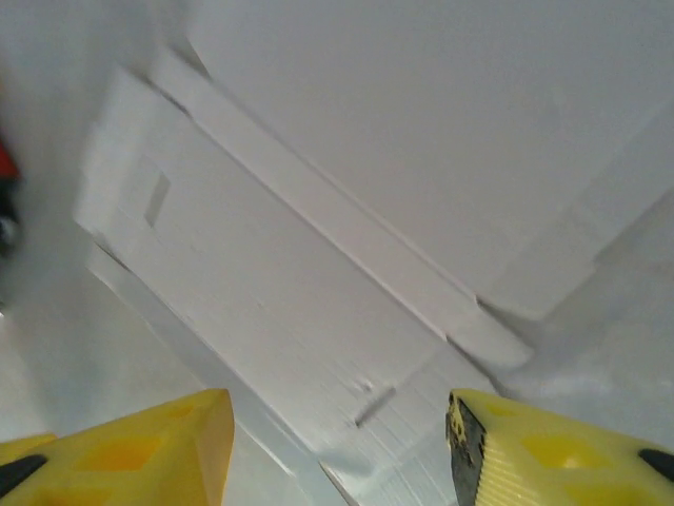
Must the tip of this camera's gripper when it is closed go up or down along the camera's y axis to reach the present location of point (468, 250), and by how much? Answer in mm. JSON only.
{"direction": "up", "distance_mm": 37}

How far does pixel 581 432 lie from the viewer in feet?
0.228

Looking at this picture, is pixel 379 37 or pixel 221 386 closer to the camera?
pixel 379 37

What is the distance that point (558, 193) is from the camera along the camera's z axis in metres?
0.172

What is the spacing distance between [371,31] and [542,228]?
0.388ft

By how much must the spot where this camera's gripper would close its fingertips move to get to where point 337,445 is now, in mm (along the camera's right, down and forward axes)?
(2, 86, 168)

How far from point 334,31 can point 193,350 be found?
23.1 cm

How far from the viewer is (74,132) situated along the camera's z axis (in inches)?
12.08

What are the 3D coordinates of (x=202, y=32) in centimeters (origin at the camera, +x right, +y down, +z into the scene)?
(-7.4, -12.6, 23.3)

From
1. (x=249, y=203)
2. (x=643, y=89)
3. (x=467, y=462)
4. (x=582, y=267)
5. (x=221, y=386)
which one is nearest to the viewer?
(x=467, y=462)

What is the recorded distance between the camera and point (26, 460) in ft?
0.207

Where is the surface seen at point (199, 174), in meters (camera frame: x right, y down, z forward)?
(-0.083, -0.050, 0.259)

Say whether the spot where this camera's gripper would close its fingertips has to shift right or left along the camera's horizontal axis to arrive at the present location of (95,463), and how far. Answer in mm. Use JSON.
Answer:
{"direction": "left", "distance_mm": 40}

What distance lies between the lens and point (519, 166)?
0.176m

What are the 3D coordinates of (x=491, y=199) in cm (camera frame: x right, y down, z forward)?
(7.1, -2.4, 18.5)

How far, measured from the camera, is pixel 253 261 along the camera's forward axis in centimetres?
25.6

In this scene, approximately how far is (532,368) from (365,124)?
0.462ft

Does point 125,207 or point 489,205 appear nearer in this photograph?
point 489,205

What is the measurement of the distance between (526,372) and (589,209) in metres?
0.081

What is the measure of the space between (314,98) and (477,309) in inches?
5.25

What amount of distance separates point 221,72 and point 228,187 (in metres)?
0.065

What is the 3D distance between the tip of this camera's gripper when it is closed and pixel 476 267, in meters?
0.125

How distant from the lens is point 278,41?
8.40 inches

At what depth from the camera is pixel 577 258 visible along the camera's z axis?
0.572ft

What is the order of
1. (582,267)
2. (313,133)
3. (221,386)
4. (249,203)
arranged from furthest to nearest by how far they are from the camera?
(221,386) > (249,203) > (313,133) > (582,267)

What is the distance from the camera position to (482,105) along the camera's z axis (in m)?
0.177

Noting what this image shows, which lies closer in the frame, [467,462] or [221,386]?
[467,462]
